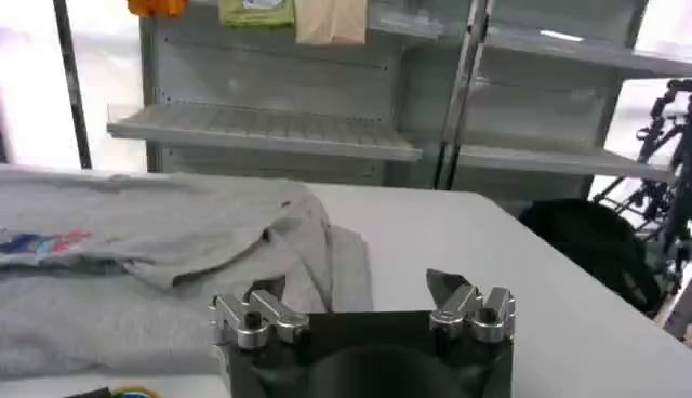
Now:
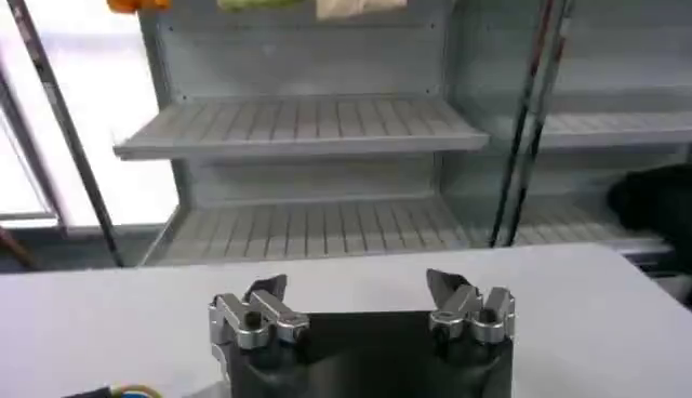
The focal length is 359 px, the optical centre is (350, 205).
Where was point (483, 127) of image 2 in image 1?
[418, 146]
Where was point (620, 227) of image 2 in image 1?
hidden
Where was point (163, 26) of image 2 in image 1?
[160, 37]
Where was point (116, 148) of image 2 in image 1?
[109, 126]
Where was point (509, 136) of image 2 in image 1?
[436, 155]
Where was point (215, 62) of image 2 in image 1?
[201, 72]
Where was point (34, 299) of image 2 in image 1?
[88, 176]
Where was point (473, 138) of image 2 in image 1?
[410, 152]
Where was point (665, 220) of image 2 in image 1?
[556, 235]
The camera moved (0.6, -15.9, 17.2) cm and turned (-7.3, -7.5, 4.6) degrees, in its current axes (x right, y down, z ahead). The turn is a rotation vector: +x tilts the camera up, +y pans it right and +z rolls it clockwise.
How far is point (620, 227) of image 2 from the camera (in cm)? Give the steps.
In image 1: hidden, so can't triangulate
Estimated depth ~ 114.3 cm
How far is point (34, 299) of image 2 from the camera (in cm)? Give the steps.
In image 1: (88, 176)
Lens distortion: small
With the camera's turn undone = (88, 176) rotated by (7.3, 7.5, -4.6) degrees = (148, 152)
Parallax in y = 152 - 299 = -147 px
Pixels from centre = 152 - 205 = -53 px
Depth = (focal length * move down - pixels from centre * move ahead) / parallax = (359 * (-15.9) - (-53) * 17.2) / (-147) = (-5708.1 - (-911.6)) / (-147) = -4796.5 / (-147) = 32.6 cm
